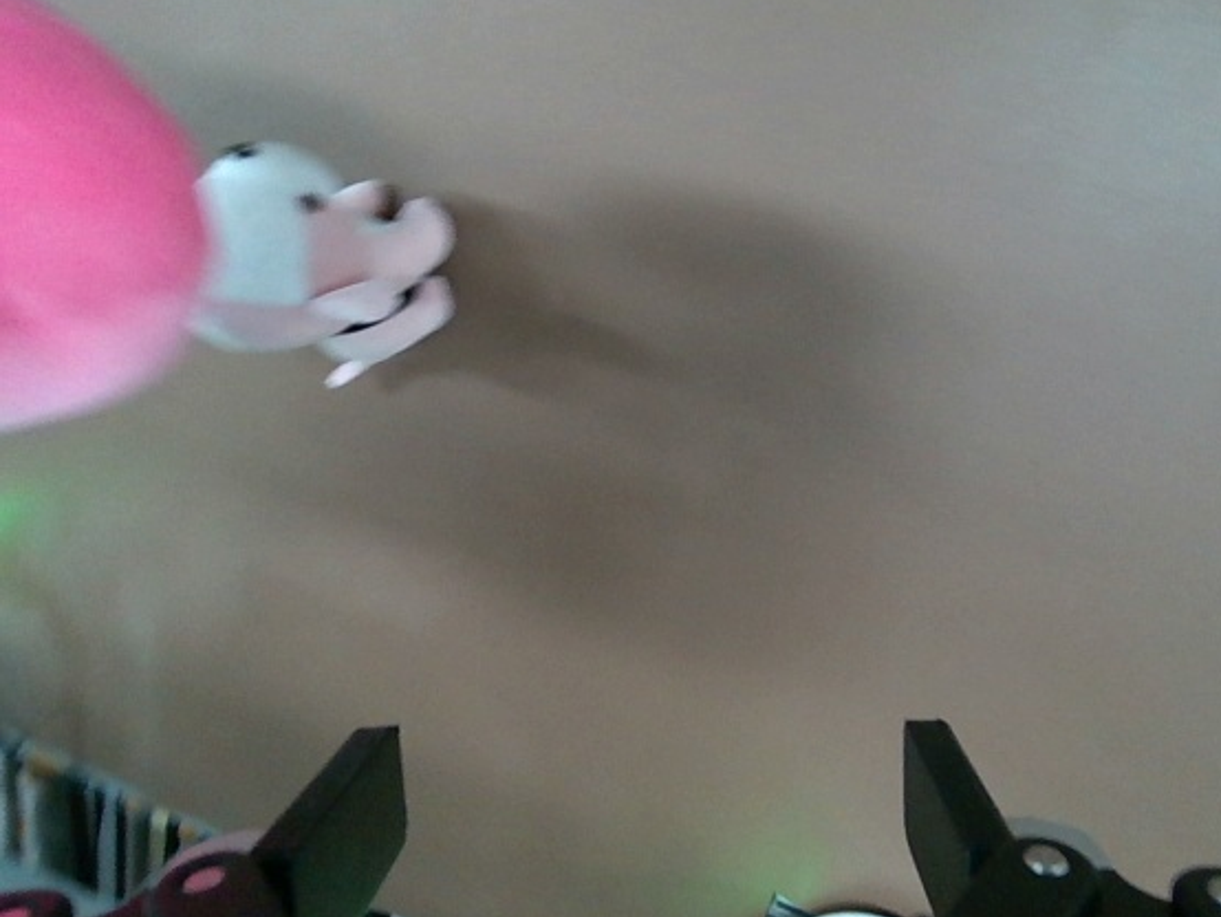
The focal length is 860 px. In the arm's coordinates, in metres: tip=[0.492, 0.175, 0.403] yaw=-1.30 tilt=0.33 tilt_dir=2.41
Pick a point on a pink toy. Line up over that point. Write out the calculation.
Pink toy: at (100, 214)
Spot straight below the gripper: (864, 342)
Offset right in the image ≈ -0.201 m
Offset up in the image ≈ 0.094 m
Image right, in the arm's axes = (cos(yaw), sin(yaw)) = (cos(-1.30), sin(-1.30)) = (0.267, -0.964)
Image up, in the arm's axes = (-sin(yaw), cos(yaw)) = (0.964, 0.267)
Move = offset right * image right + offset up * image up = -0.201 * (0.267, -0.964) + 0.094 * (0.964, 0.267) = (0.037, 0.219) m
Goal = tip + move = (0.492, 0.175) + (0.037, 0.219) = (0.529, 0.394) m
Length of the move = sqrt(0.037^2 + 0.219^2) = 0.222 m
Lined up already (within 0.02 m)? 0.222 >= 0.02, so no
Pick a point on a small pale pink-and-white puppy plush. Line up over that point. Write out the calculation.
Small pale pink-and-white puppy plush: at (325, 270)
Spot straight below the gripper: (864, 342)
Offset right in the image ≈ -0.294 m
Offset up in the image ≈ 0.054 m
Image right, in the arm's axes = (cos(yaw), sin(yaw)) = (cos(-1.30), sin(-1.30)) = (0.267, -0.964)
Image up, in the arm's axes = (-sin(yaw), cos(yaw)) = (0.964, 0.267)
Move = offset right * image right + offset up * image up = -0.294 * (0.267, -0.964) + 0.054 * (0.964, 0.267) = (-0.026, 0.298) m
Goal = tip + move = (0.492, 0.175) + (-0.026, 0.298) = (0.466, 0.473) m
Length of the move = sqrt((-0.026)^2 + 0.298^2) = 0.299 m
Lined up already (within 0.02 m)? 0.299 >= 0.02, so no
